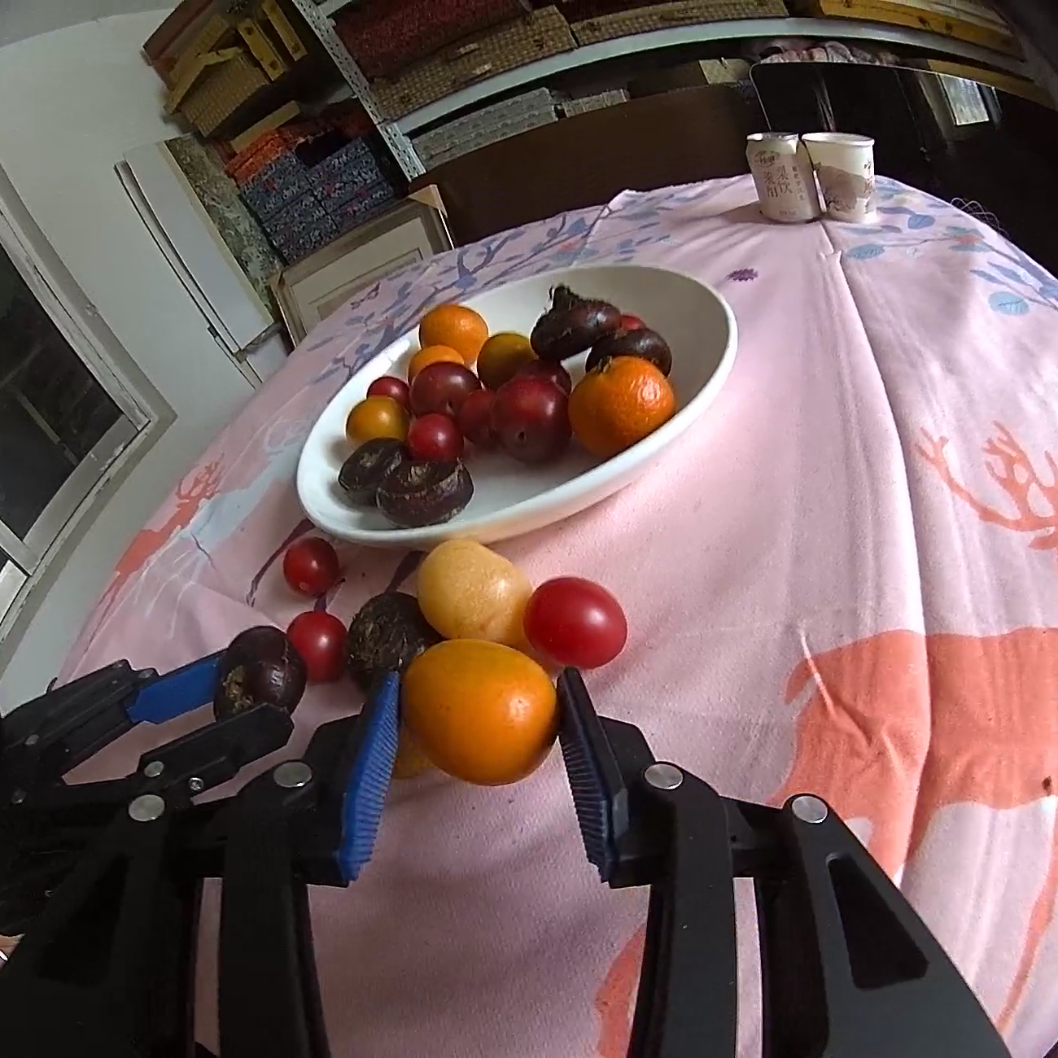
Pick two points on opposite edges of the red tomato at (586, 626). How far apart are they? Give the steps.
Physical span ≈ 3.3 cm
Opposite edges: (526, 606), (626, 639)
Apparent span = √((626 − 526)² + (639 − 606)²) = 105 px
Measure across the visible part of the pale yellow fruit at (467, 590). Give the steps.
Physical span ≈ 3.8 cm
Opposite edges: (417, 583), (527, 599)
Apparent span = √((527 − 417)² + (599 − 583)²) = 111 px
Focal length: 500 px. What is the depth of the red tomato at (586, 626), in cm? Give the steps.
Depth = focal length × physical span ÷ apparent span = 500 × 3.3 ÷ 105 = 15.7 cm
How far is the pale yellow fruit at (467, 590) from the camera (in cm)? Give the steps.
Depth = focal length × physical span ÷ apparent span = 500 × 3.8 ÷ 111 = 17.1 cm
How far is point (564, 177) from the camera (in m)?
0.970
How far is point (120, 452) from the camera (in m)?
1.158
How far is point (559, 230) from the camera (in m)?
0.521
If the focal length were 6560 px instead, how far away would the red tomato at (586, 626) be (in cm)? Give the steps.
Depth = focal length × physical span ÷ apparent span = 6560 × 3.3 ÷ 105 = 206.2 cm
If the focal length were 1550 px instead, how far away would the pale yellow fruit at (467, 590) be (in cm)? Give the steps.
Depth = focal length × physical span ÷ apparent span = 1550 × 3.8 ÷ 111 = 53.1 cm
